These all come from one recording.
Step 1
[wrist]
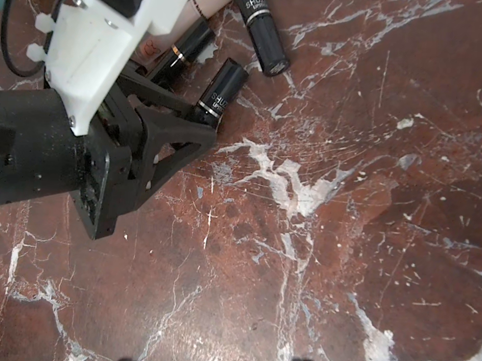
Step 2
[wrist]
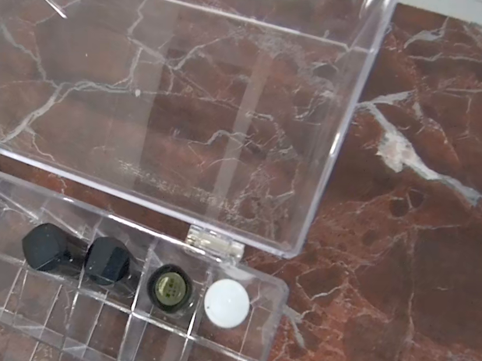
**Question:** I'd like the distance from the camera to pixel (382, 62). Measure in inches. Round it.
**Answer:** About 12 inches from the camera.

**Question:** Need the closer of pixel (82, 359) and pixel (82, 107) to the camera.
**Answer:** Pixel (82, 359) is nearer the lens.

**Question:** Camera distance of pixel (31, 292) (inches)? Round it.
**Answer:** Its depth is about 9 inches.

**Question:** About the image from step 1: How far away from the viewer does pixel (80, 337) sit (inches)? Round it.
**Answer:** The depth is 12 inches.

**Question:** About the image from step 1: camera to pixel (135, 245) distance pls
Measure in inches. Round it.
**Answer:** Close to 11 inches.

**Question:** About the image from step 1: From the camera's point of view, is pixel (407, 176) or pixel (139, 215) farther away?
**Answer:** Pixel (139, 215) is farther.

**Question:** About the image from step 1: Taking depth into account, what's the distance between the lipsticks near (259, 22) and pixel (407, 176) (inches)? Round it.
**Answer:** Somewhere around 5 inches.

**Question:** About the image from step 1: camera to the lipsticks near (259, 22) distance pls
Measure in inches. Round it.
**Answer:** It's roughly 10 inches from the lens.

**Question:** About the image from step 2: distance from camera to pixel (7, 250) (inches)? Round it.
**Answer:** Roughly 9 inches from the viewpoint.

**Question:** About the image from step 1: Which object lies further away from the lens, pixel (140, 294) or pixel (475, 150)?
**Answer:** Pixel (140, 294) is deeper.

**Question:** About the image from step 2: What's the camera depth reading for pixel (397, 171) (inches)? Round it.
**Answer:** Around 11 inches.

